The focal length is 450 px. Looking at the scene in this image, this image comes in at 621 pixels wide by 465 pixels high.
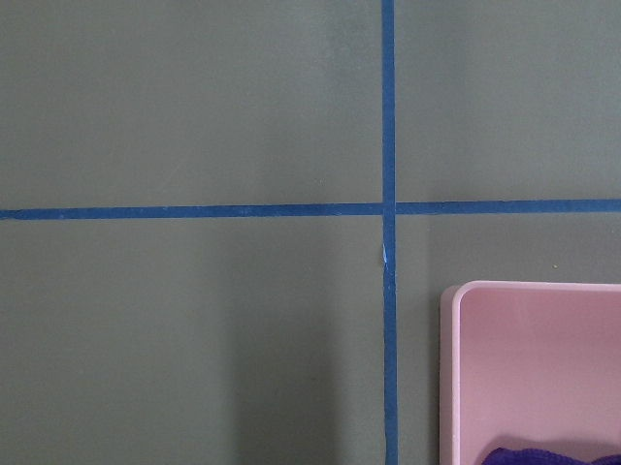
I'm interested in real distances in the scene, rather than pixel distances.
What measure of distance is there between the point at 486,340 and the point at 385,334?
0.078 m

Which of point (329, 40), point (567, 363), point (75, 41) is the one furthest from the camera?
point (75, 41)

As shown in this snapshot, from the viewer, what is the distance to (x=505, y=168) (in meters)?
0.359

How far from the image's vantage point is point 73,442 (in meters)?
0.392

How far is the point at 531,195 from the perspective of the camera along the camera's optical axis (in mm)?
356

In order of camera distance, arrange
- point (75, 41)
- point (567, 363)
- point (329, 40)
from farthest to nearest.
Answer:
point (75, 41) → point (329, 40) → point (567, 363)

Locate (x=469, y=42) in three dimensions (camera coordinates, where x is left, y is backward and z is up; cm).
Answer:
(-12.9, -36.7, 15.5)

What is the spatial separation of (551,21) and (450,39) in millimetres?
80

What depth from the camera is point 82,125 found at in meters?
0.407

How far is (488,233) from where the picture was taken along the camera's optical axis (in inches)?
14.10

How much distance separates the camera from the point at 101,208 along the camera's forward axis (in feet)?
1.315

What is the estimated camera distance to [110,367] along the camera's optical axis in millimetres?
392

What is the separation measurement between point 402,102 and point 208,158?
0.172 m

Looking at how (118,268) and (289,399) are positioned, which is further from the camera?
(118,268)

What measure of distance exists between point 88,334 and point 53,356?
3.9 centimetres

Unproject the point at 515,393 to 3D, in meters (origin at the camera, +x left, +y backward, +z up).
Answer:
(-0.158, -0.348, -0.127)

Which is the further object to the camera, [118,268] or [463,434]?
[118,268]

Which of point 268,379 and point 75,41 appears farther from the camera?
point 75,41

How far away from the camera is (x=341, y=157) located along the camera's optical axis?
1.234 feet

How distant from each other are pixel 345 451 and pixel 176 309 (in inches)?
7.25

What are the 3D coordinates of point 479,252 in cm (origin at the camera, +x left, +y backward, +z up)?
(-13.4, -35.8, -1.7)

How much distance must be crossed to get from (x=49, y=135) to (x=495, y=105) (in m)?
0.392

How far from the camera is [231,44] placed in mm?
393
